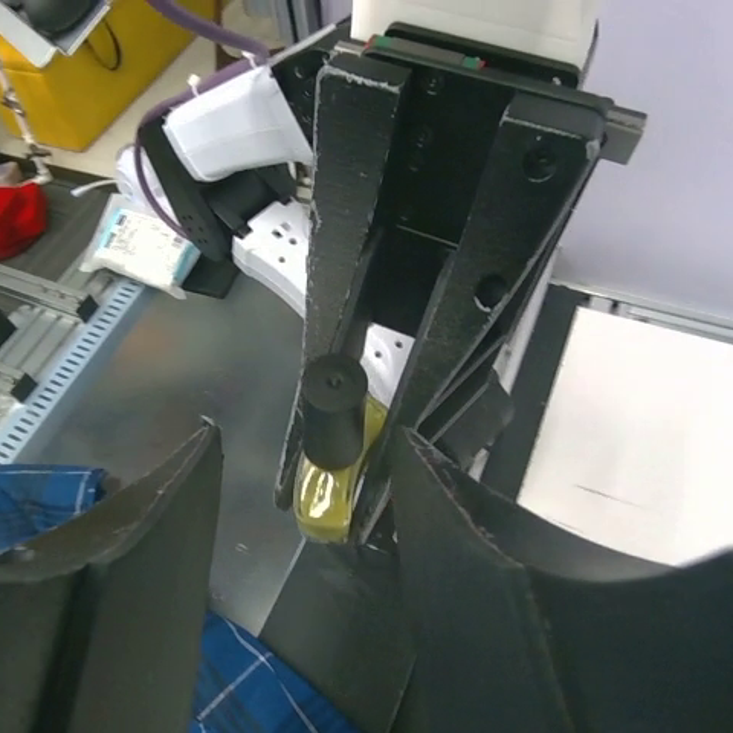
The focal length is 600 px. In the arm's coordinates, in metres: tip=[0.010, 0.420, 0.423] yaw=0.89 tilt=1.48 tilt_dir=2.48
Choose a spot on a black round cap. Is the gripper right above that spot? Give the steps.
Black round cap: at (333, 381)
Going straight down, the gripper lands at: (304, 444)
Offset right in the picture ≈ 0.010 m
Offset up in the picture ≈ 0.007 m
Picture right, in the arm's axes = (cos(yaw), sin(yaw)) = (cos(0.89), sin(0.89)) = (0.629, 0.777)
Picture up, in the arm's axes = (-sin(yaw), cos(yaw)) = (-0.777, 0.629)
Move = offset right × picture right + offset up × picture up = 0.010 × (0.629, 0.777) + 0.007 × (-0.777, 0.629) = (0.001, 0.012) m
Target = tip + move = (0.010, 0.420) + (0.001, 0.012) = (0.011, 0.432) m
Distance to move = √(0.001² + 0.012²) = 0.012 m
Lined up (within 0.02 m)? 0.012 < 0.02, so yes
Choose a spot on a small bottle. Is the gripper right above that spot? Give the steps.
Small bottle: at (344, 419)
Going straight down, the gripper lands at: (304, 444)
Offset right in the picture ≈ 0.011 m
Offset up in the picture ≈ -0.001 m
Picture right, in the arm's axes = (cos(yaw), sin(yaw)) = (cos(0.89), sin(0.89)) = (0.629, 0.777)
Picture up, in the arm's axes = (-sin(yaw), cos(yaw)) = (-0.777, 0.629)
Move = offset right × picture right + offset up × picture up = 0.011 × (0.629, 0.777) + (-0.001) × (-0.777, 0.629) = (0.008, 0.008) m
Target = tip + move = (0.010, 0.420) + (0.008, 0.008) = (0.018, 0.428) m
Distance to move = √(0.008² + 0.008²) = 0.011 m
Lined up (within 0.02 m)? 0.011 < 0.02, so yes
